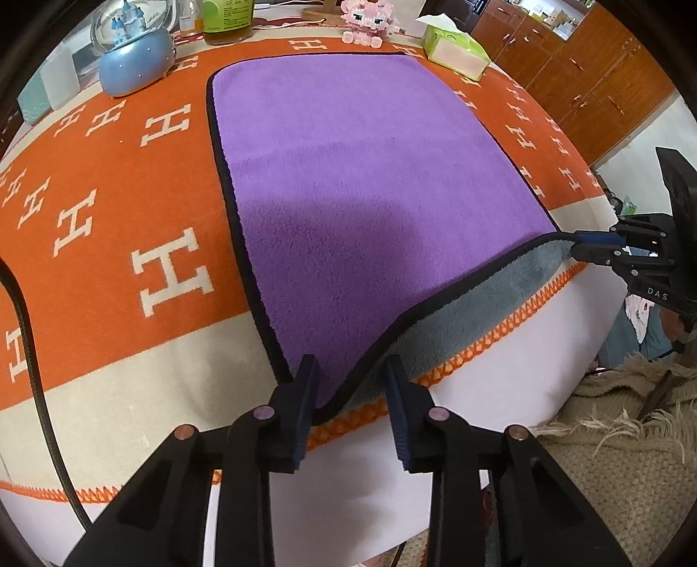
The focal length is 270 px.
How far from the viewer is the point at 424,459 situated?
0.064 meters

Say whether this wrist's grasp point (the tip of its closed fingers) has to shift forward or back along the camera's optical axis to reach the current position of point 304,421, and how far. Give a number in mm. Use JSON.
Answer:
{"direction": "back", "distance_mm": 48}

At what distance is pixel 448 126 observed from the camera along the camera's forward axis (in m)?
0.220

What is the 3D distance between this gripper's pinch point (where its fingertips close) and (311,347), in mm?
19

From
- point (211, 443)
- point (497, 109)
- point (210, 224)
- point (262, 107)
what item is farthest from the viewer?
point (497, 109)

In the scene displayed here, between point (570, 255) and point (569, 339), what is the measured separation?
79 mm

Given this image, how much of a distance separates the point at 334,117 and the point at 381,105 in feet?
0.184

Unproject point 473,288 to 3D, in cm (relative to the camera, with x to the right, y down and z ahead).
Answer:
(7.9, -0.5, 15.4)

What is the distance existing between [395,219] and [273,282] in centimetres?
8.7

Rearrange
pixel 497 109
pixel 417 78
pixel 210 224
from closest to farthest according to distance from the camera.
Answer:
pixel 210 224
pixel 417 78
pixel 497 109

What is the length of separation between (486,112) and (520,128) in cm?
7.6

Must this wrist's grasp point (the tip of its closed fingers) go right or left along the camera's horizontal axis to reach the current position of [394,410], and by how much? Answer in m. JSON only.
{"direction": "right", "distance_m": 0.018}

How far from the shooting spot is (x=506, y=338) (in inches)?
6.52

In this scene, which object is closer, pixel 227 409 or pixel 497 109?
pixel 227 409

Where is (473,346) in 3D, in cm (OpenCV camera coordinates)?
(8.2, 3.3, 15.8)

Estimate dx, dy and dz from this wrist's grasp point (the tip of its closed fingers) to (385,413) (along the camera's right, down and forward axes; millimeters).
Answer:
(21, 29, 3)

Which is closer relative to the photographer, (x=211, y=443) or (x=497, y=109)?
(x=211, y=443)

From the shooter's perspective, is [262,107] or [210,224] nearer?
[210,224]

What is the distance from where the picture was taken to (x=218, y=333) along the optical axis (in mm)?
127

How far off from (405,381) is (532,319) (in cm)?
15.1

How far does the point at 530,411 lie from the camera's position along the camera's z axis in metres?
0.155

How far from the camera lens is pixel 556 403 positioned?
0.163 metres

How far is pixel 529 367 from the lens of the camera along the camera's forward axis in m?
0.165

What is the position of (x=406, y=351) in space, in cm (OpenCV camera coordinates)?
(3.0, 2.9, 13.3)

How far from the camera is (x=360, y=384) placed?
0.375 feet

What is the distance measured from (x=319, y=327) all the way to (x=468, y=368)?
0.097 m

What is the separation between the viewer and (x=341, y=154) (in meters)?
0.174
